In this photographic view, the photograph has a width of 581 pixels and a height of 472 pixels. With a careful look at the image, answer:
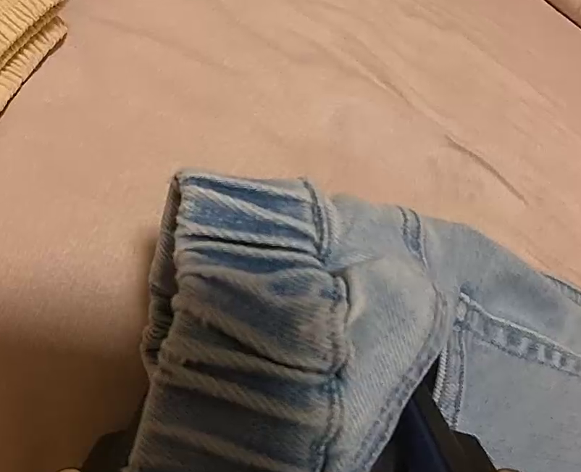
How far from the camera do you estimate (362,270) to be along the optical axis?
0.101 meters

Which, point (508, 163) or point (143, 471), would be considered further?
point (508, 163)

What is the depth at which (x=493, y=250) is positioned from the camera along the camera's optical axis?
157 millimetres

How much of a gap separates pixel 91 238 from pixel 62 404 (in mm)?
50

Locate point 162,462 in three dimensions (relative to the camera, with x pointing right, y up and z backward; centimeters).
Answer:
(-2.3, -4.0, -7.0)

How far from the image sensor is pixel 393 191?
177 millimetres

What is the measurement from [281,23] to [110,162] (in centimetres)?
12.2

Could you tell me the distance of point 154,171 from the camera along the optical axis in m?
0.144

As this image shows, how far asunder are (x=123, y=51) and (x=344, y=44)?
11.2 cm

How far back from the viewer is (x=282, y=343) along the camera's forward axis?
0.080 meters

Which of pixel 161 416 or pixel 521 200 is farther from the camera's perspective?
pixel 521 200

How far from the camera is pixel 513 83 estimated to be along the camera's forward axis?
276mm

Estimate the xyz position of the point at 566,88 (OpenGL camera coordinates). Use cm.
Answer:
(23.9, 13.5, -32.1)

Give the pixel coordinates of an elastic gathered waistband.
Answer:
(261,387)

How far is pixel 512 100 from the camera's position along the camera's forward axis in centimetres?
26.0

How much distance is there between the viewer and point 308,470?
0.073 meters

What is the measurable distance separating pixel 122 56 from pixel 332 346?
0.489ft
